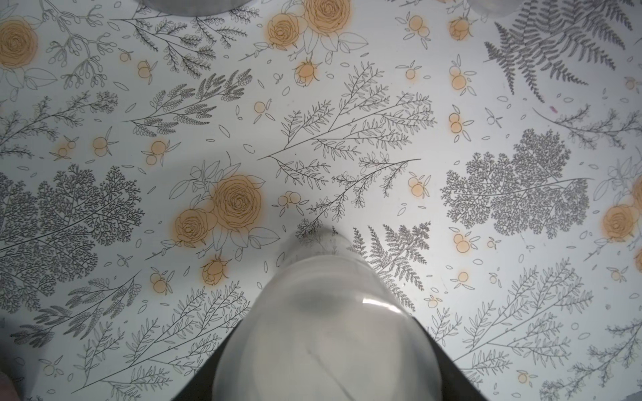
[request] What's the range from the camera to the spot at (529, 232)?
[reply] 7.7 inches.
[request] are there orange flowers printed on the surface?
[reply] yes, there are orange flowers printed on it.
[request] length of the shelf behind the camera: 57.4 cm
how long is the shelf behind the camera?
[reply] the shelf behind the camera is 57.4 cm long.
[request] Let me know the depth of the point at (400, 114).
[reply] 7.7 inches.
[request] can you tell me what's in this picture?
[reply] it's a view of a pale surface covered in a print of orange flowers and grey leafy sprigs, with a smooth, rounded greyish-white object at the bottom and parts of other objects at the top edge.
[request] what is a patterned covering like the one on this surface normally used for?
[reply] it's normally used to decorate or protect a surface.
[request] How far is the spot at (529, 232) away from the point at (400, 114)?
[reply] 5.8 inches.
